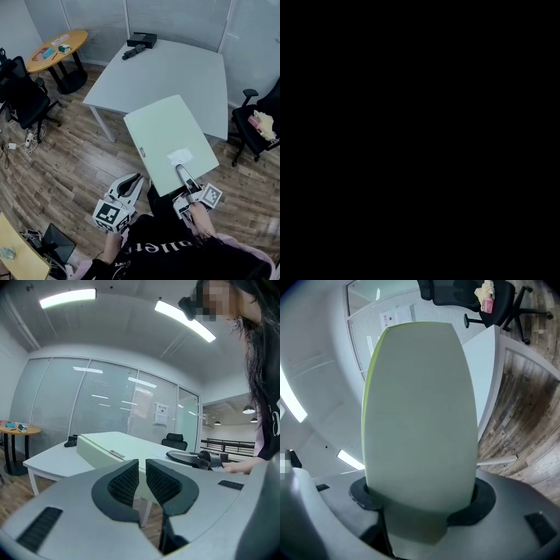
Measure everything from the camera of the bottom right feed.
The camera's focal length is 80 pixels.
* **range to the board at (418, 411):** 3 in
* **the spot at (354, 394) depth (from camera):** 63 in
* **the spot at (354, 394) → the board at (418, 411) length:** 89 in
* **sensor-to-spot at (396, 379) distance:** 3 in
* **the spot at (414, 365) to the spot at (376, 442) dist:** 3 in
